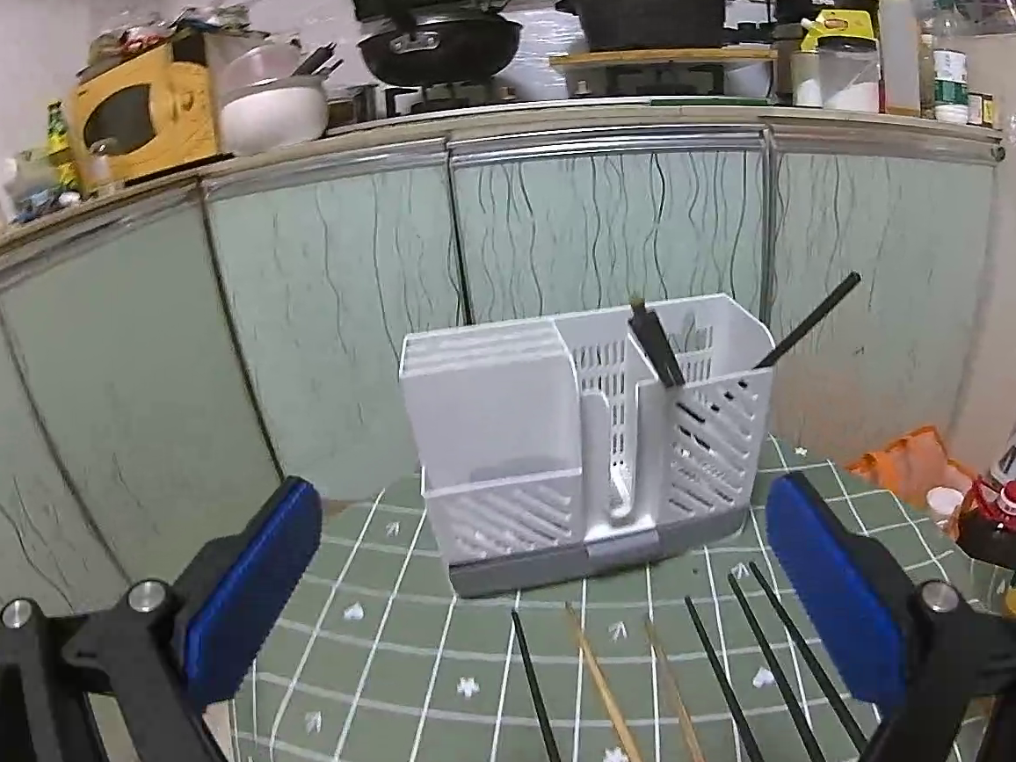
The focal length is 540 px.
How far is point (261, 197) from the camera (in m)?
0.769
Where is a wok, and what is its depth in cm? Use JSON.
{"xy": [444, 43], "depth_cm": 82.7}
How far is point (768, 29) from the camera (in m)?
0.963
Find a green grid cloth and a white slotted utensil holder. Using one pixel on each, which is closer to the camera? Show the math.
Green grid cloth: at (382, 681), depth ≈ 29.9 cm
White slotted utensil holder: at (584, 436), depth ≈ 33.7 cm
Comparison: 29.9 < 33.7
Closer to the camera: green grid cloth
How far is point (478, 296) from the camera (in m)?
0.807
